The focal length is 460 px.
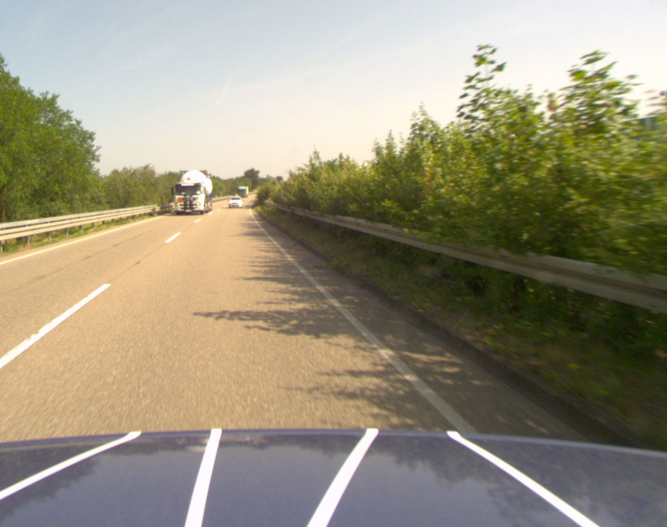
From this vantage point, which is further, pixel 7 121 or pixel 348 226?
pixel 7 121

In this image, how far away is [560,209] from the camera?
4753mm

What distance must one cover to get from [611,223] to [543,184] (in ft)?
2.31

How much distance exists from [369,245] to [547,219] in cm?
581

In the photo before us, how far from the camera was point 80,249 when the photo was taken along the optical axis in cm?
1409

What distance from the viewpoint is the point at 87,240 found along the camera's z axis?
16.9m

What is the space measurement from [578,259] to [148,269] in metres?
8.22

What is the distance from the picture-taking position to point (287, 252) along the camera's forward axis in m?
13.5

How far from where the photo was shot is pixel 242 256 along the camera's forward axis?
12364 millimetres

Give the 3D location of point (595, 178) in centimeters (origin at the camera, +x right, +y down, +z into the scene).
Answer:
(214, -76, 458)

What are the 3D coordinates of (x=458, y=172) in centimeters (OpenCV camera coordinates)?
(169, -135, 721)

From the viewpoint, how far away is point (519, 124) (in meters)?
5.33

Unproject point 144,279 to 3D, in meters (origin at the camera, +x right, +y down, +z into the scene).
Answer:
(-3.90, 0.37, 8.98)

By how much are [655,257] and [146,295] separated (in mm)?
6442

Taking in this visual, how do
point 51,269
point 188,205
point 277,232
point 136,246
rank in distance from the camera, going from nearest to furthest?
point 51,269
point 136,246
point 277,232
point 188,205

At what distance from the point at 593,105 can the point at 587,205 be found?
1.06 m

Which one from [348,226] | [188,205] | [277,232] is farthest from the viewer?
[188,205]

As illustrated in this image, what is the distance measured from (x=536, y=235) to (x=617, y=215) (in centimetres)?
66

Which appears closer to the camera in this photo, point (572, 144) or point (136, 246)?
point (572, 144)

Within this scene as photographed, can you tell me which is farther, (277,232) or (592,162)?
(277,232)

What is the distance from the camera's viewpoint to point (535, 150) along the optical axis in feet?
17.8

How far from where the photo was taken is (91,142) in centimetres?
4799

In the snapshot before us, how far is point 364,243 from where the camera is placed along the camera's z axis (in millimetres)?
11015
